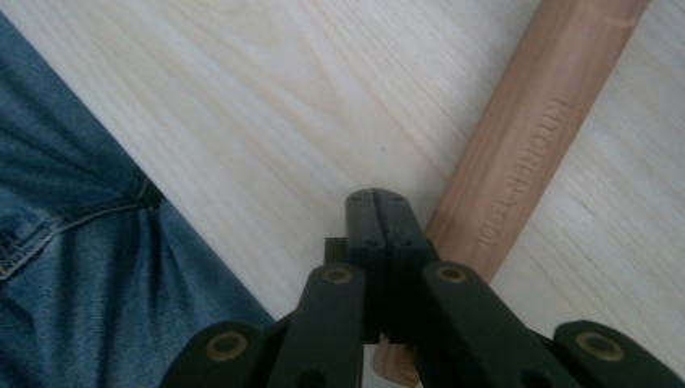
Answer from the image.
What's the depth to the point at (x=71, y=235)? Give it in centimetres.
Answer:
15.5
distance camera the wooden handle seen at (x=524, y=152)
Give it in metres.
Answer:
0.095
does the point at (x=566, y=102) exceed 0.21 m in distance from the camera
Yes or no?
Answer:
No
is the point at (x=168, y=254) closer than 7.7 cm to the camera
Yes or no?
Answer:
No
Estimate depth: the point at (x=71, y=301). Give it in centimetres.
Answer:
15.3
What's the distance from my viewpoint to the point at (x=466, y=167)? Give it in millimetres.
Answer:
103
